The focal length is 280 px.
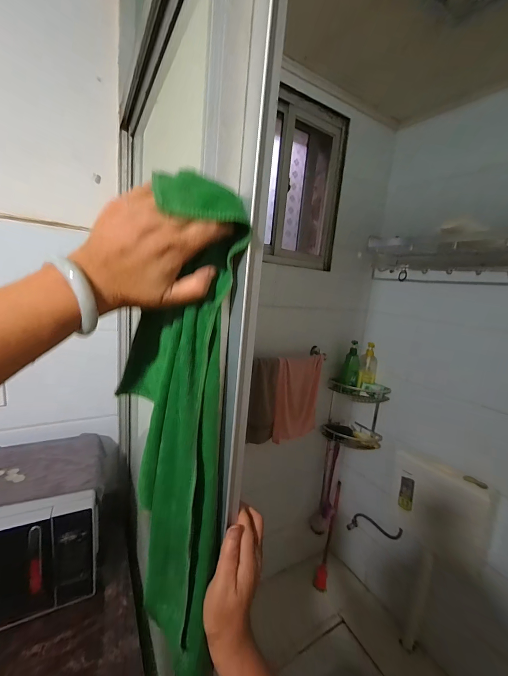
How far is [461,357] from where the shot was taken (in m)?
1.10

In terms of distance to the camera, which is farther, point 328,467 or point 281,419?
point 328,467

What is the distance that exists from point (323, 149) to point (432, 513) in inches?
62.50

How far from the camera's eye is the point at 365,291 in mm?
1472

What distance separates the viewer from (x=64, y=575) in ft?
2.04

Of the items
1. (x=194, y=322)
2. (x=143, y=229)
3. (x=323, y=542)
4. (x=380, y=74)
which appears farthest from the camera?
(x=323, y=542)

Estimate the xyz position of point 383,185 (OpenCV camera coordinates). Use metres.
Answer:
(0.668, -0.787, 1.467)

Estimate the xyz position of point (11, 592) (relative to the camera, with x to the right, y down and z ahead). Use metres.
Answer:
(-0.496, 0.521, 0.581)

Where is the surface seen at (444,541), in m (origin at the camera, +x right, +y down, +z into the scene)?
(0.712, 0.760, 1.061)

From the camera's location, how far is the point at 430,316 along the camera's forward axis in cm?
138.4

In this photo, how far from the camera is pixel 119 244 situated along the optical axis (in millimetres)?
249

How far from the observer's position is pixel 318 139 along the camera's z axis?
127.5 centimetres

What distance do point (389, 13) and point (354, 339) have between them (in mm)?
1181

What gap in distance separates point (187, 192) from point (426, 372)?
1370 millimetres

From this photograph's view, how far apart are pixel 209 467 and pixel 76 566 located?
58.7cm

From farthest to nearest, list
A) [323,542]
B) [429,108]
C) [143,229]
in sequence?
[323,542] > [429,108] > [143,229]

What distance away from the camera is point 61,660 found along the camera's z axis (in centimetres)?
57.0

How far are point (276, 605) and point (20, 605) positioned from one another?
1.21 metres

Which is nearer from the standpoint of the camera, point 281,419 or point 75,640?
point 75,640

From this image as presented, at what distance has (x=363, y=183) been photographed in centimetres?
150.6

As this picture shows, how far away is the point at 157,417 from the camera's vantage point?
323mm

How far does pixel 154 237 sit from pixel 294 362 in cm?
103.8

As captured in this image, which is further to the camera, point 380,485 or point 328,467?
point 328,467
